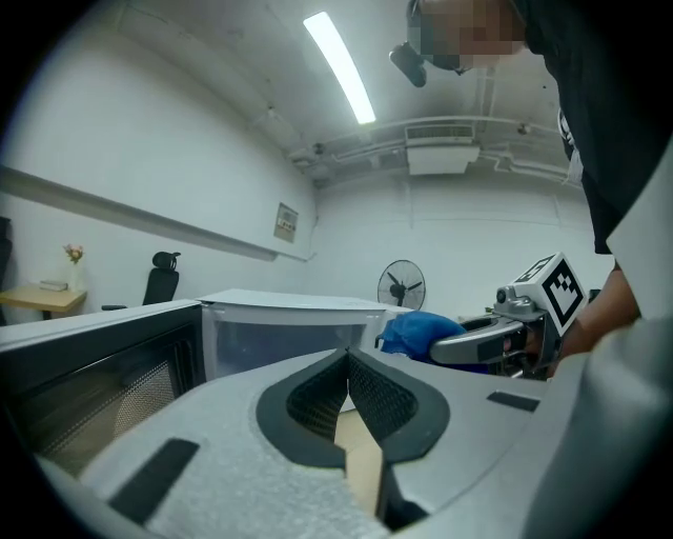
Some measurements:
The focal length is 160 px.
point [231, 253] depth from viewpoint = 5.6 ft.
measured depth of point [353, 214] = 8.9 ft.
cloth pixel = [414, 332]
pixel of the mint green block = Mint green block not visible.
